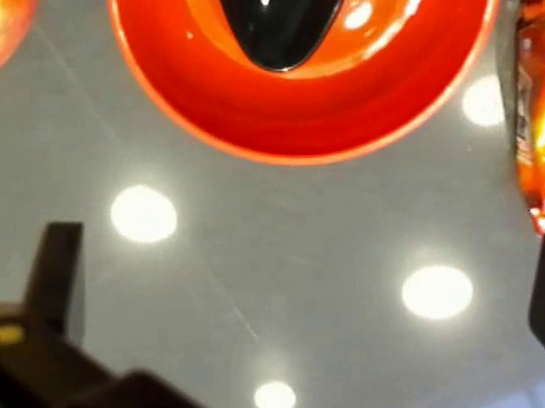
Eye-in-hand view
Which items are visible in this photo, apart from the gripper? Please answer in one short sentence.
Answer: A red-orange bowl holding a glossy black object, a shiny orange item at the right edge and part of a rounded reddish-orange object at the top left are visible on a grey surface.
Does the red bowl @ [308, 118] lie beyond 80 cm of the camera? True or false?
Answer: False
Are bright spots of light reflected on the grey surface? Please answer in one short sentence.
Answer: Yes, several bright spots of light are reflected on the grey surface.
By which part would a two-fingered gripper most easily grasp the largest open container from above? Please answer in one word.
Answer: Rim
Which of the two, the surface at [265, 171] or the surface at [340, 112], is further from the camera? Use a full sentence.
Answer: Of the surface at [265, 171] and the surface at [340, 112], the more remote from the camera is the surface at [265, 171].
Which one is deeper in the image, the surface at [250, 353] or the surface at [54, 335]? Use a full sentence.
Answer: Ranking the surface at [54, 335] and the surface at [250, 353] by depth, the farther comes out as the surface at [250, 353].
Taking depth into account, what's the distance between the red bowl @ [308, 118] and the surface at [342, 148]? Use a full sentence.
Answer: The vector from the red bowl @ [308, 118] to the surface at [342, 148] has a length of 2.6 cm.
